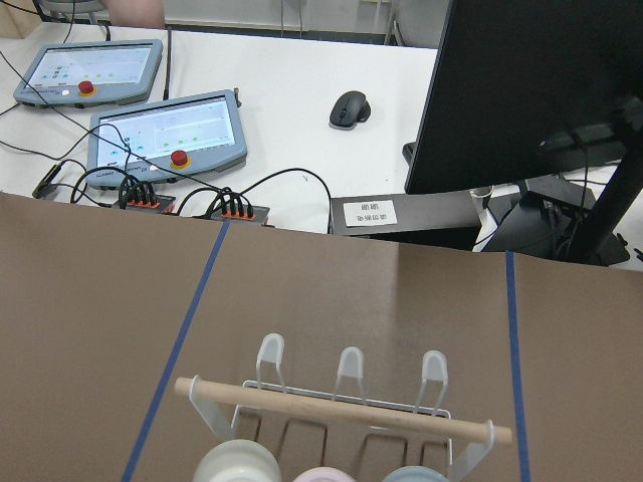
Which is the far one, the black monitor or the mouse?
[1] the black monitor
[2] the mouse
[2] the mouse
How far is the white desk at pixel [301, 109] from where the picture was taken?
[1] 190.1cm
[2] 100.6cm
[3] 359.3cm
[2] 100.6cm
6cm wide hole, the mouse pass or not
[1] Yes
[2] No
[2] No
